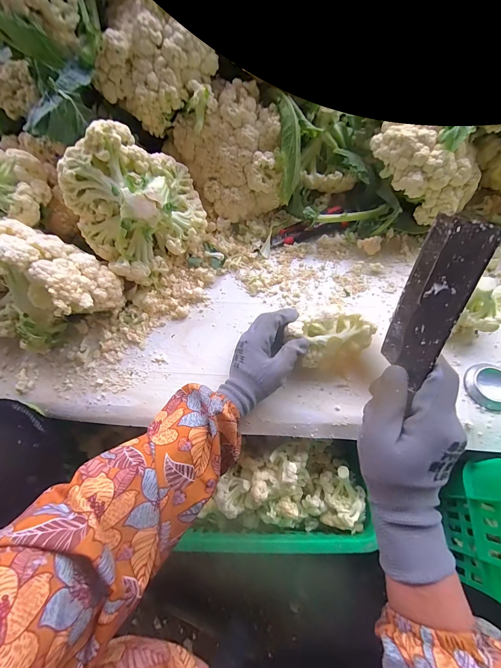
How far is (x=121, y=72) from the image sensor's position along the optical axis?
0.452m

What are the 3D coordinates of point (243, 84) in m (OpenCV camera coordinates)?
(-0.011, -0.383, 0.461)

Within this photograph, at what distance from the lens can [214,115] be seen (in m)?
0.474

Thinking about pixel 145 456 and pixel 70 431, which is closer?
pixel 145 456

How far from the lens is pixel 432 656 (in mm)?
194

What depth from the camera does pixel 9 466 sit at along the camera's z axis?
0.369 m

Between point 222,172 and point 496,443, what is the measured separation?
56.3 cm

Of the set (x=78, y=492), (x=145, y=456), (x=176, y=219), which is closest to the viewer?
(x=78, y=492)

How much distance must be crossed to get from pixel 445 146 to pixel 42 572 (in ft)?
2.109

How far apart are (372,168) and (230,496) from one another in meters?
0.592

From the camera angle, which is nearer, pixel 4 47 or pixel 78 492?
pixel 78 492

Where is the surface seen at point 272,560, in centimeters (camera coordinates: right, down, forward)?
(4.7, 48.5, 64.3)

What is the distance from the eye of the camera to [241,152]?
0.485m

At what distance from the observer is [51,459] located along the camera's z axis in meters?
0.423

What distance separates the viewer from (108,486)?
285 millimetres

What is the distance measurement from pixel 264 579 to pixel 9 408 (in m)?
0.587

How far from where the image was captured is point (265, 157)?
48.1cm

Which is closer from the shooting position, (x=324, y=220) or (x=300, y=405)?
(x=300, y=405)

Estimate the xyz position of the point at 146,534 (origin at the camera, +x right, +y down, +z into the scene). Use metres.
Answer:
(-0.100, 0.194, 0.291)

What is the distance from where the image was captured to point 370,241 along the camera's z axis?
1.668ft

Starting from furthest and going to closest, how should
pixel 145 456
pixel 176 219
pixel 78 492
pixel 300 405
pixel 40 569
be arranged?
pixel 176 219 > pixel 300 405 > pixel 145 456 > pixel 78 492 > pixel 40 569

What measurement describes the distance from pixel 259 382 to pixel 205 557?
503mm

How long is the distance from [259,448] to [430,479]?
0.290m
